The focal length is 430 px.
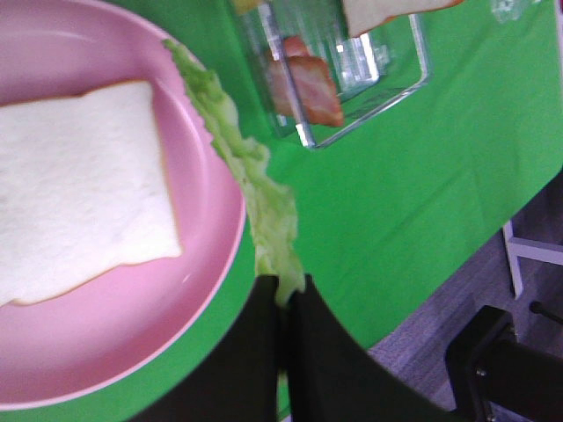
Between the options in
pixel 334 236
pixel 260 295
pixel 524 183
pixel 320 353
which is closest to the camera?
pixel 320 353

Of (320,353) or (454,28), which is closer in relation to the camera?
(320,353)

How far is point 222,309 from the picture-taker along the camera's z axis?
0.317m

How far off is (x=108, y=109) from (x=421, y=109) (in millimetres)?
298

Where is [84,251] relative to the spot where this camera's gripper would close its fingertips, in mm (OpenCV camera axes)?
(-104, 0, 112)

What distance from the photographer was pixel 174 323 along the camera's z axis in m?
0.271

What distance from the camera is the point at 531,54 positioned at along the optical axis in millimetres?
525

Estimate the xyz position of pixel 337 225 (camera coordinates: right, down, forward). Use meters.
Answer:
(0.050, 0.029, 0.375)

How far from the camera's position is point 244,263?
0.324 meters

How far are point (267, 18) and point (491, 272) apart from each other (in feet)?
6.181

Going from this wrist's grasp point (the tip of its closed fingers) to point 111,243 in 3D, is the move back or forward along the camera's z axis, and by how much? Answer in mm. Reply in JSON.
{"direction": "forward", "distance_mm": 120}

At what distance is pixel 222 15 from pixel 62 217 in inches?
6.53

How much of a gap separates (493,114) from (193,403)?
0.514 metres

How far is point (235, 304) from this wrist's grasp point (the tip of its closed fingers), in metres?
0.212

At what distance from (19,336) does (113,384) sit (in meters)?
0.069

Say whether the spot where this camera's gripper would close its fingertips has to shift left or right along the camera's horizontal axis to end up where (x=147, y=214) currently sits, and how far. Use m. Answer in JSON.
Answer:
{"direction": "left", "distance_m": 0.077}

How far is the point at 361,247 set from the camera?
39.5 cm

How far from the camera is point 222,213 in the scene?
0.288 meters

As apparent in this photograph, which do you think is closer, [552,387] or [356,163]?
[356,163]

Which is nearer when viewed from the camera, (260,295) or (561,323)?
(260,295)

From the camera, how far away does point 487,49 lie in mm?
472

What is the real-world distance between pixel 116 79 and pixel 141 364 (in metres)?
0.163

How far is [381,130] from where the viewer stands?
1.288 feet

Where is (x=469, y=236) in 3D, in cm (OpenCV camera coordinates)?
(21.4, 5.0, 49.3)

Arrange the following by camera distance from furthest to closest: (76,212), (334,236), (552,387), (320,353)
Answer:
(552,387) > (334,236) > (76,212) > (320,353)

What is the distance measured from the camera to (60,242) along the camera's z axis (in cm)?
22.6

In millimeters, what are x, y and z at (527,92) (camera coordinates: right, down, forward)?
(299, -120, 530)
